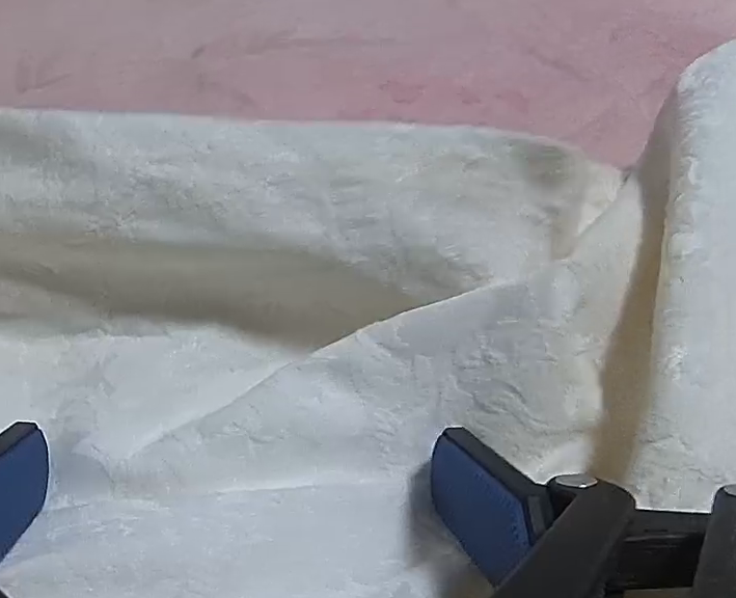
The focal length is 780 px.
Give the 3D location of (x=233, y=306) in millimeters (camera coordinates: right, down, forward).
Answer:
(-31, 2, 179)

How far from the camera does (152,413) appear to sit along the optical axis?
0.525 ft

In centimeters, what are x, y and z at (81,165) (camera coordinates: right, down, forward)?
(-7.1, -3.3, 18.1)

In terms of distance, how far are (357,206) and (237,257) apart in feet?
0.104

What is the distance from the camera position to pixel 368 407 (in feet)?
0.518

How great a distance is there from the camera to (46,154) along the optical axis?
18.1 cm

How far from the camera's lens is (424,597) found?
0.132 m

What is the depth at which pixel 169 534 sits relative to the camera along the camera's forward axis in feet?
0.448

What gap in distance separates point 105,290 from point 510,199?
10.4 cm

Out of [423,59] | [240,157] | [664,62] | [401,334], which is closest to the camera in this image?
[401,334]

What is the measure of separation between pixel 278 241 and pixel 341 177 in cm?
2.4

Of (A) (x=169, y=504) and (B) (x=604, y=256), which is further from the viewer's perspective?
(B) (x=604, y=256)

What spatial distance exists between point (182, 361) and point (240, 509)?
4.4cm

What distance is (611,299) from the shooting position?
17.9 centimetres

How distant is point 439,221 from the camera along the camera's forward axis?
187mm

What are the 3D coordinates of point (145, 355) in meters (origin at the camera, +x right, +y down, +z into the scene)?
(-0.051, 0.013, 0.173)

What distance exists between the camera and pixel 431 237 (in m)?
0.184

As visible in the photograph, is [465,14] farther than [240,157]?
Yes

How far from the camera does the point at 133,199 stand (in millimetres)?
179

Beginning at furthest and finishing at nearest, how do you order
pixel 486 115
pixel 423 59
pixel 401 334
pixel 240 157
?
pixel 423 59
pixel 486 115
pixel 240 157
pixel 401 334

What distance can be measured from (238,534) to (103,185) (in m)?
0.092

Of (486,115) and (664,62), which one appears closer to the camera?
(486,115)

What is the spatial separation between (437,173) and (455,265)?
27mm
